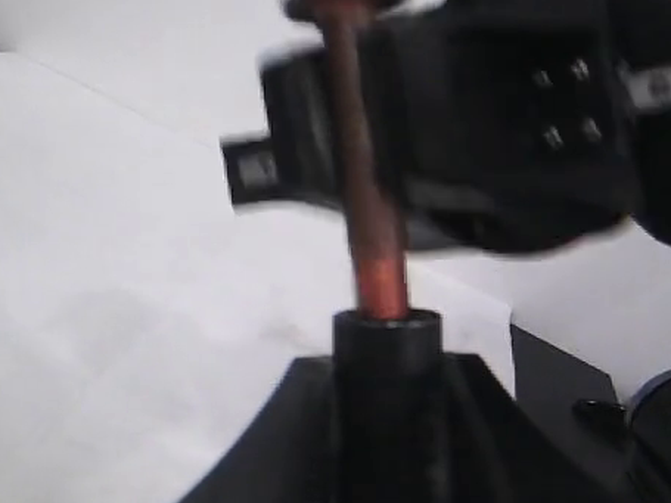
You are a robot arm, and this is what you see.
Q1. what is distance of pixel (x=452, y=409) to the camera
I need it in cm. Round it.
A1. about 10cm

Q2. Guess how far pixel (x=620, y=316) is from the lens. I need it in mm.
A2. about 718mm

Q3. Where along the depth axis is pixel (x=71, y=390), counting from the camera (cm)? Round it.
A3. about 42cm

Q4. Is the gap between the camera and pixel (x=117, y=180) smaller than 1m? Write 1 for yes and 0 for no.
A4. 1

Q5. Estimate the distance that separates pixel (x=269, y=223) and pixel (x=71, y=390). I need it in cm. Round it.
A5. about 28cm

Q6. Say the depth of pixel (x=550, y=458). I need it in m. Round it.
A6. about 0.08m

